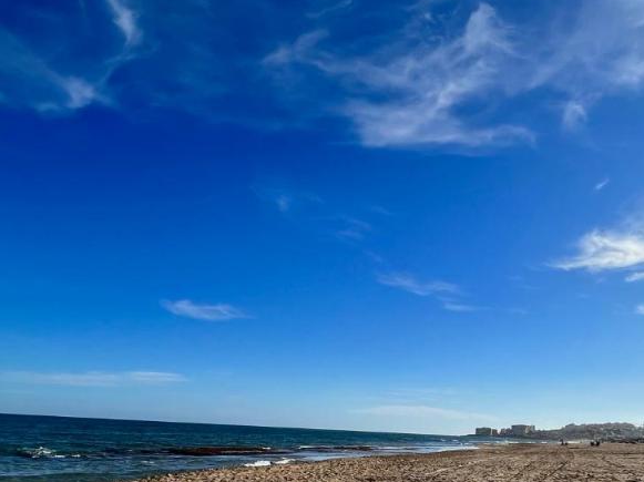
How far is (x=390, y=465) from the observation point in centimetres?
3132

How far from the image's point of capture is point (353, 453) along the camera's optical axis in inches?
2000

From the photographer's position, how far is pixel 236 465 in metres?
32.6

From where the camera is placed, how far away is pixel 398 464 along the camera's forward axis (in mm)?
32347

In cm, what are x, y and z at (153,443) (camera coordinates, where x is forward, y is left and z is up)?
(5646, 1591, -2067)

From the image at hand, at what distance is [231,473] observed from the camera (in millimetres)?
25806

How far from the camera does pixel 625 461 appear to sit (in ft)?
90.9

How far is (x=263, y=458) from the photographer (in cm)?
4116

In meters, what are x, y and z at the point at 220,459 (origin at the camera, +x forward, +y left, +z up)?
(38.90, 6.69, -15.60)

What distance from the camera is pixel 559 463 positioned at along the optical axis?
1081 inches

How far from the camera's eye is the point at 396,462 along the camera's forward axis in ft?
114
